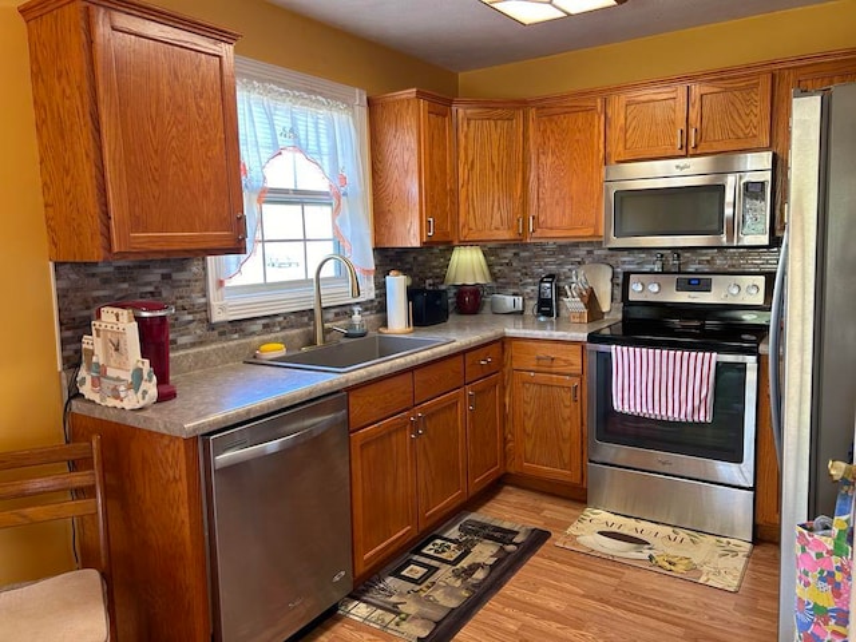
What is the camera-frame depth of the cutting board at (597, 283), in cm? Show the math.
Edge pixels: (583, 264), (609, 311)
Physical size parallel to the image plane ≈ 30.5 cm
Size in pixels = √((609 - 583)² + (311 - 264)²) = 54 px
Focal length ≈ 640 px
Distance from the camera = focal length × physical size / size in pixels = 640 × 30.5 / 54 = 361.5 cm
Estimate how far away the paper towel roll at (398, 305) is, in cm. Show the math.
Edge pixels: (396, 273), (397, 331)
Physical size parallel to the image plane ≈ 29.2 cm
Size in pixels = √((397 - 396)² + (331 - 273)²) = 58 px
Distance from the camera = focal length × physical size / size in pixels = 640 × 29.2 / 58 = 322.2 cm
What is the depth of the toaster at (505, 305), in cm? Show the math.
Edge pixels: (490, 304), (524, 304)
Physical size parallel to the image plane ≈ 21.0 cm
Size in pixels = 524 - 490 = 34 px
Distance from the camera = focal length × physical size / size in pixels = 640 × 21.0 / 34 = 395.3 cm
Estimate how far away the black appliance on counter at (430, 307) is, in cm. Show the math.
Edge pixels: (408, 300), (449, 300)
Physical size parallel to the image plane ≈ 21.6 cm
Size in pixels = 449 - 408 = 41 px
Distance from the camera = focal length × physical size / size in pixels = 640 × 21.6 / 41 = 337.2 cm
